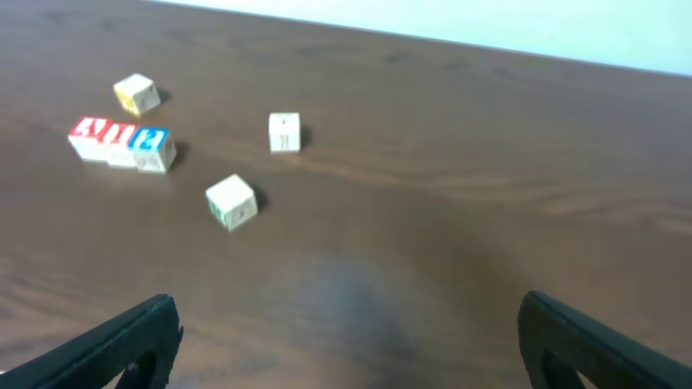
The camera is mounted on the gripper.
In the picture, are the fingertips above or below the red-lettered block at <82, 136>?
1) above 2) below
2
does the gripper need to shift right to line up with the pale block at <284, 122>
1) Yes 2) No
2
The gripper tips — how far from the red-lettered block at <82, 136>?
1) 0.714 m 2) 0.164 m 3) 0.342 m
3
